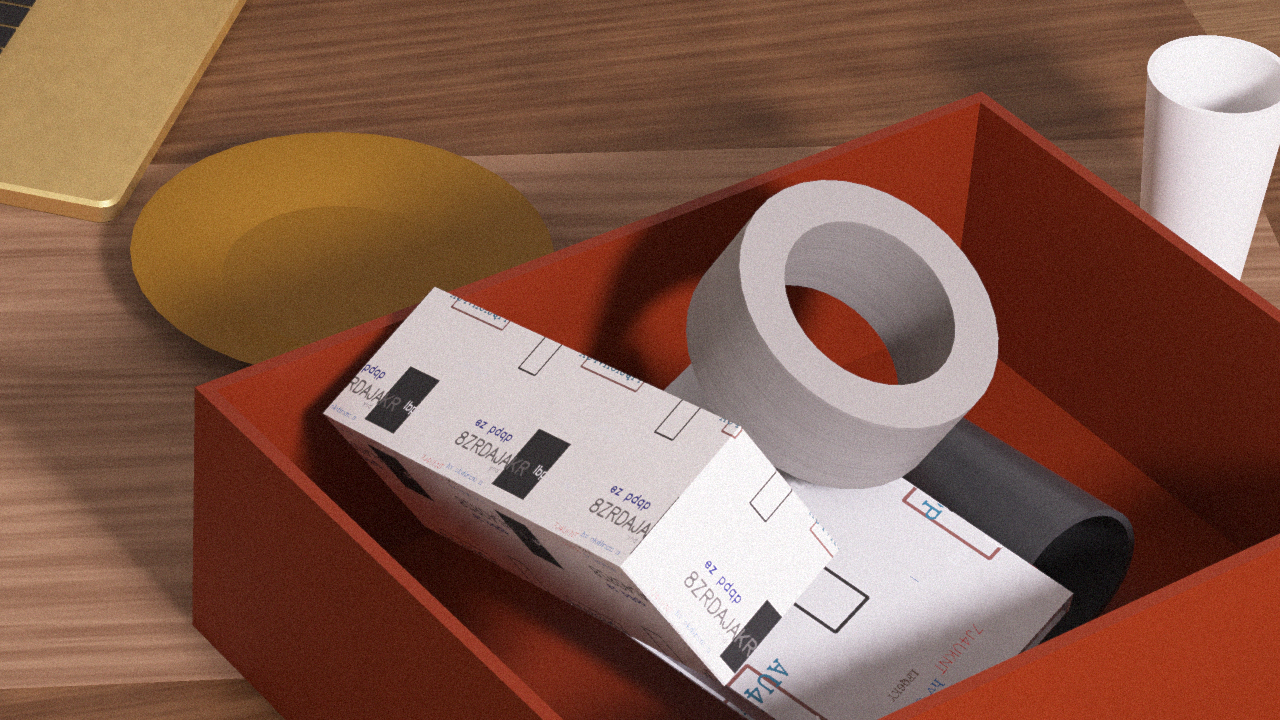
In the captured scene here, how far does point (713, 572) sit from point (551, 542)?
0.07 metres

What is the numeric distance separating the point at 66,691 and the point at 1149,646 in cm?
42.7

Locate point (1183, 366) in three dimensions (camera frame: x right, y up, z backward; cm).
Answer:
(22.7, -0.3, -189.6)

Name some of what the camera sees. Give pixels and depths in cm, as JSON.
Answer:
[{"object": "box", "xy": [585, 482], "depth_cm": 165.6}, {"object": "cup", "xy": [1210, 142], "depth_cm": 197.9}]

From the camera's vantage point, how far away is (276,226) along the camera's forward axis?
204.3 cm

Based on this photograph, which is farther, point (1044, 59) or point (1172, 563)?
point (1044, 59)

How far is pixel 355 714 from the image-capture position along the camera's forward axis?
1.73 meters

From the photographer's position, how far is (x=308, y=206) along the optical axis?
2057 millimetres

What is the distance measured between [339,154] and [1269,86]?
422 millimetres

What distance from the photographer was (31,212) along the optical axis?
2046 millimetres

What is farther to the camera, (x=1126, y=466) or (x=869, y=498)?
(x=1126, y=466)

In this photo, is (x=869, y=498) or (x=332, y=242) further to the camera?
(x=332, y=242)

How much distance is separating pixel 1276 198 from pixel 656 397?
1.802ft

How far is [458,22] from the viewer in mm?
2198

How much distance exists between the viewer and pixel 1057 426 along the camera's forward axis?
196.4cm

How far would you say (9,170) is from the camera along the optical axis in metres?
2.05

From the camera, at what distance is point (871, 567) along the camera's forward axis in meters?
1.79

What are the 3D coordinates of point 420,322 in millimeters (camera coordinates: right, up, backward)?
(-86, 15, -1779)
